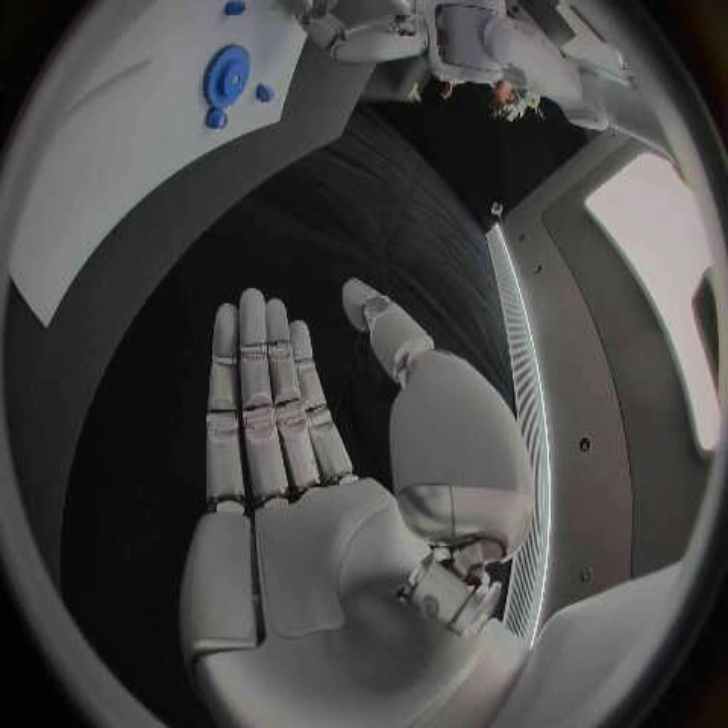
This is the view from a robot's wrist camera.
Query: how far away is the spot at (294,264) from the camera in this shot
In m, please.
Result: 0.677 metres
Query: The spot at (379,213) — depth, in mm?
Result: 1055 millimetres
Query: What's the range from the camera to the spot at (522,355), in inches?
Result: 55.7 inches
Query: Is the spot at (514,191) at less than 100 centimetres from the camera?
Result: No
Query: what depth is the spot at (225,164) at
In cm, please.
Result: 20.5 centimetres
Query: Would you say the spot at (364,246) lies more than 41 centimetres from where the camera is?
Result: Yes
